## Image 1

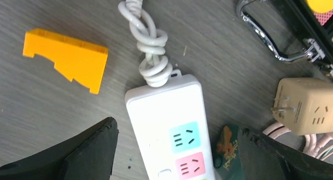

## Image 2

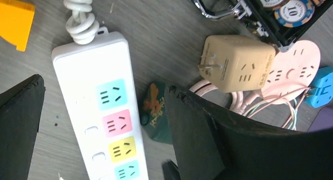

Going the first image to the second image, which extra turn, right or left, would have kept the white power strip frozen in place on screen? left
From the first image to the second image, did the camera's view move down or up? down
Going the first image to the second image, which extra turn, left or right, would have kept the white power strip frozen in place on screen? left
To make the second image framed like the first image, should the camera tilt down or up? up
